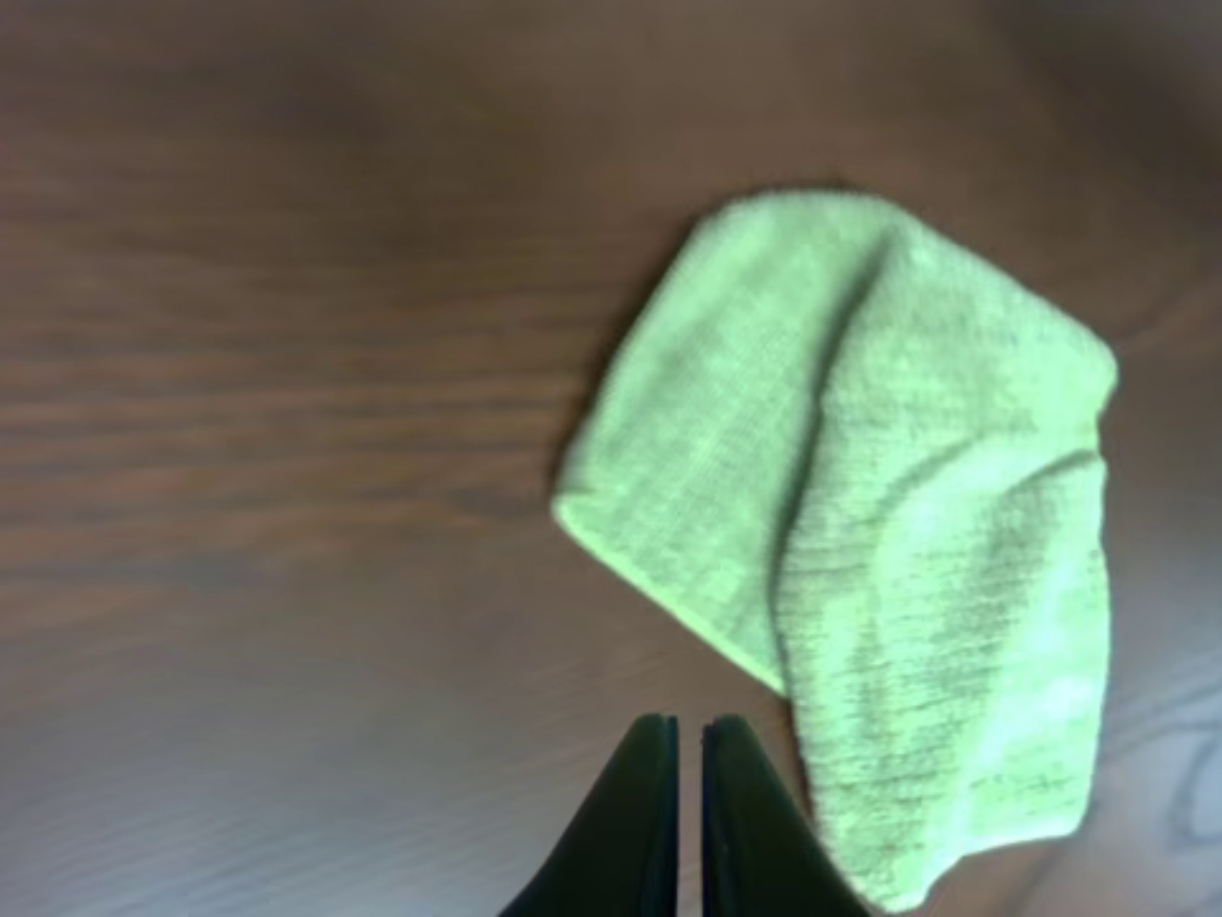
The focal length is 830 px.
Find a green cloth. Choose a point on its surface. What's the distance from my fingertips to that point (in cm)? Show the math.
Where the fingertips would meet: pixel (674, 752), depth ≈ 9.5 cm
Green cloth: pixel (833, 480), depth ≈ 29.7 cm
Forward = object depth - fingertip depth = 29.7 - 9.5 = 20.2 cm
Right of the fingertips ≈ 5.5 cm
Down from the fingertips ≈ -2.6 cm
Distance = √(forward² + right² + down²) = √(20.2² + 5.5² + (-2.6)²) = 21.1 cm
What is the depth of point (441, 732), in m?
0.26
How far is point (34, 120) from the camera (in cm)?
23.3
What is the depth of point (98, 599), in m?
0.23
